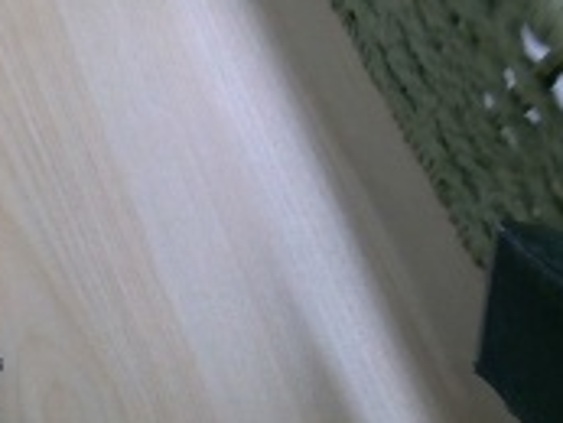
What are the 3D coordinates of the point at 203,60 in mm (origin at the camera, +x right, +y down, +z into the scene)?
(-22, -42, 195)

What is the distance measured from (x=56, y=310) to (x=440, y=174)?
0.100 m

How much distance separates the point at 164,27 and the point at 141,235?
0.201 feet

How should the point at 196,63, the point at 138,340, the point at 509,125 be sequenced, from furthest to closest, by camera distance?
the point at 196,63 → the point at 138,340 → the point at 509,125

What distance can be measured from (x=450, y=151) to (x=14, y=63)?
120 millimetres

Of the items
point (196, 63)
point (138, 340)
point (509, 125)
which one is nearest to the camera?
point (509, 125)

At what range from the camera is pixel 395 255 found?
0.180m

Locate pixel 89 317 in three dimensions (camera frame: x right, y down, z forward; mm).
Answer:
(-48, 26, 172)

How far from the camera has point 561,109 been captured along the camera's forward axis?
0.411ft

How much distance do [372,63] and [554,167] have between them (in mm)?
68

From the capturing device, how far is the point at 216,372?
170 millimetres

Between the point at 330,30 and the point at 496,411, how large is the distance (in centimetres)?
10.6

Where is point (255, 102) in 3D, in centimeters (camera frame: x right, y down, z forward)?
(-0.8, -2.9, 19.2)

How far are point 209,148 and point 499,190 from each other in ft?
0.238

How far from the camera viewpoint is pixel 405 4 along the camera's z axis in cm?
16.1

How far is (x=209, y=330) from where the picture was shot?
173mm

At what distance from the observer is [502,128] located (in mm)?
144

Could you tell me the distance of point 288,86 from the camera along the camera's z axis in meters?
0.193

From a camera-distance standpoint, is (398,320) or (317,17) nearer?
(398,320)

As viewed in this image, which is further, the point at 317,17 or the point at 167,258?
the point at 317,17

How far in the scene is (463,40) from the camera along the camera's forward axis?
0.145 metres

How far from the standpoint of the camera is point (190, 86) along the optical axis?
0.632 ft

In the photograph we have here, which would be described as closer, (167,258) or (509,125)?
(509,125)
